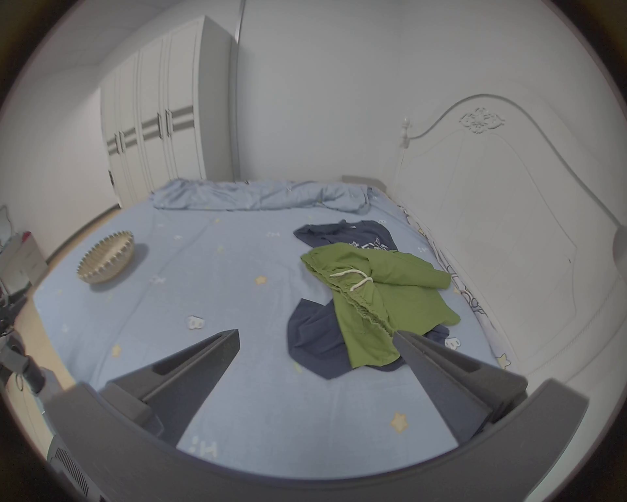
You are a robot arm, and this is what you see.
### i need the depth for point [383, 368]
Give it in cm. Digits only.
27.4

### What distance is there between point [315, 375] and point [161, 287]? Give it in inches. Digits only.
18.3

